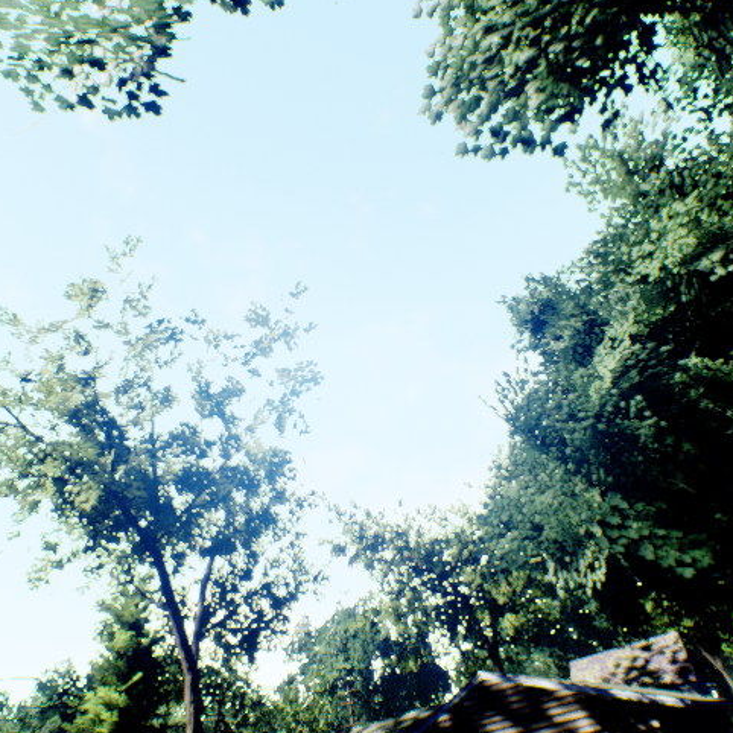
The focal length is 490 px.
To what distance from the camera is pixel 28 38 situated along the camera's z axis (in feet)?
22.2

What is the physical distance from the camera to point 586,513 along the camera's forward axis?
23614mm

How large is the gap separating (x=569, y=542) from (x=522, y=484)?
553 centimetres

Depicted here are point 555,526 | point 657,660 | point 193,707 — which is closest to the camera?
point 193,707

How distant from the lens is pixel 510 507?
2865 centimetres

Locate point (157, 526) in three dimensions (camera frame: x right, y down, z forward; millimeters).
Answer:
(-7899, 6046, 17692)

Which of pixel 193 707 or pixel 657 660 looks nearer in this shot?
pixel 193 707

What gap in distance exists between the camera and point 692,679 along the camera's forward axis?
4560cm

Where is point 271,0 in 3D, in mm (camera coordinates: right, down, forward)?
(-1474, -5567, 7369)

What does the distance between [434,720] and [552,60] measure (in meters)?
22.0

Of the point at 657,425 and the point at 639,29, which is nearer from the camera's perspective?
the point at 639,29

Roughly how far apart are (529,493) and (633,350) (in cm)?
949

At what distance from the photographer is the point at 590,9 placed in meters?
6.01

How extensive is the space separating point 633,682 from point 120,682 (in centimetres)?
4694

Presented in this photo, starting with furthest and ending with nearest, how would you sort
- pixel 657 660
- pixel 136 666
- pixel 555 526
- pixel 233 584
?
pixel 657 660, pixel 136 666, pixel 555 526, pixel 233 584

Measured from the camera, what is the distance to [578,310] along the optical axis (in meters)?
25.7

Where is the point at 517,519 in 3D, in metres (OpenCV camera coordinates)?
(7.56, 7.78, 25.26)

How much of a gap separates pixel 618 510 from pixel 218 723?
4938 cm

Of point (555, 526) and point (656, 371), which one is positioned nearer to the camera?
point (656, 371)

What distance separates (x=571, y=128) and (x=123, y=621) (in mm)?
33483

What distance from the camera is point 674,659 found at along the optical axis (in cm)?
4870

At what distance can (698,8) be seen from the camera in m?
9.12

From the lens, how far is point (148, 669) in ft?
89.5
